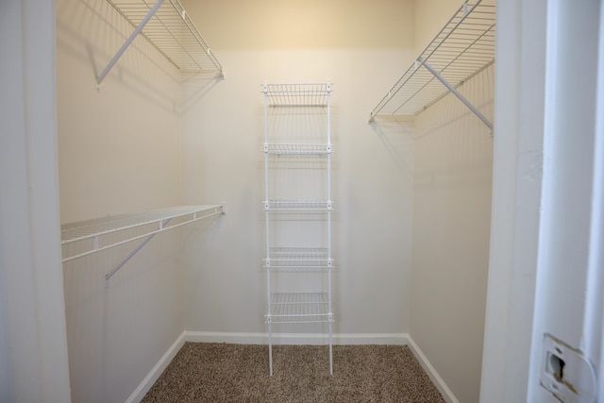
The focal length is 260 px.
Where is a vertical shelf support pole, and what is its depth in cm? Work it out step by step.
Location: (329, 246)
Opposite edges: (329, 82), (329, 374)
Apparent size = 374 − 82 = 292 px
Physical size ≈ 192.7 cm
Distance from the camera = focal length × physical size / apparent size = 260 × 192.7 / 292 = 171.6 cm
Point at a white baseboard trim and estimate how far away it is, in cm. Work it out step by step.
Location: (297, 337)
Opposite edges: (186, 337), (407, 339)
Apparent size = √((407 − 186)² + (339 − 337)²) = 221 px
Physical size ≈ 162.7 cm
Distance from the camera = focal length × physical size / apparent size = 260 × 162.7 / 221 = 191.4 cm
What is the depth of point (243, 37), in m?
1.834
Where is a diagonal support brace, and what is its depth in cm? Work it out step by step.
Location: (457, 93)
Opposite edges: (418, 58), (492, 127)
Apparent size = √((492 − 418)² + (127 − 58)²) = 101 px
Physical size ≈ 46.6 cm
Distance from the camera = focal length × physical size / apparent size = 260 × 46.6 / 101 = 120.0 cm
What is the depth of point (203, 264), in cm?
191.5
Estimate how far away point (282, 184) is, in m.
1.884
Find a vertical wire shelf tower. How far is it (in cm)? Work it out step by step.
Location: (298, 204)
Opposite edges: (295, 85), (329, 371)
Apparent size = √((329 − 295)² + (371 − 85)²) = 288 px
Physical size ≈ 208.5 cm
Distance from the camera = focal length × physical size / apparent size = 260 × 208.5 / 288 = 188.2 cm
